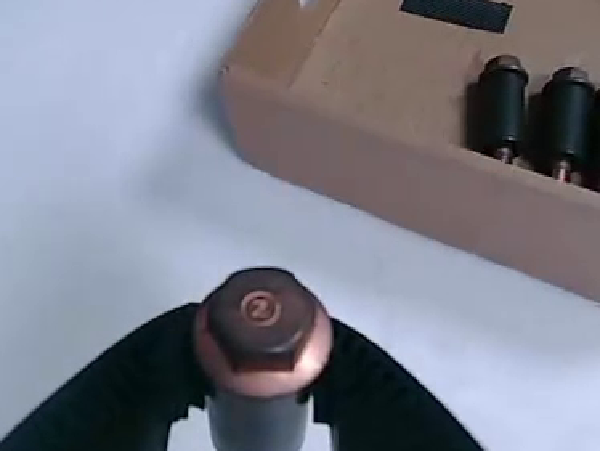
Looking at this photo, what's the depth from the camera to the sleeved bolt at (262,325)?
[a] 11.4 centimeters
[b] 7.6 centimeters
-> a
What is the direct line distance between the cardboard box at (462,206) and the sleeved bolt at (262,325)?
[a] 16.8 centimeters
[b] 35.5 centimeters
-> a
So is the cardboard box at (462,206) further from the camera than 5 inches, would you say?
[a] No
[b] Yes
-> b
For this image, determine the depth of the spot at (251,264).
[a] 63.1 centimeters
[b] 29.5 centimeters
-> b
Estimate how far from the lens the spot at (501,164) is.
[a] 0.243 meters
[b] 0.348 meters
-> a
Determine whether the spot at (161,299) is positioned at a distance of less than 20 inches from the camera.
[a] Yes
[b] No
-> a
